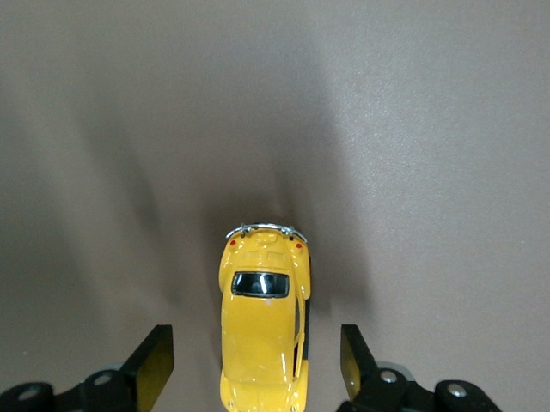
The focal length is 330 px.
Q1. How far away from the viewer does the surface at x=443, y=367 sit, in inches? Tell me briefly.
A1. Estimated at 7.2 inches.

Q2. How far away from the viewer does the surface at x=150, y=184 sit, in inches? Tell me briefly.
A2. Estimated at 6.9 inches.

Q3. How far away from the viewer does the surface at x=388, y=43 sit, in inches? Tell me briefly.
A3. Estimated at 6.0 inches.

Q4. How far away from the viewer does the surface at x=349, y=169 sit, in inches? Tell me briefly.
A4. Estimated at 6.5 inches.

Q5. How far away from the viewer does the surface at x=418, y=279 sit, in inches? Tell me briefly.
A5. Estimated at 6.8 inches.

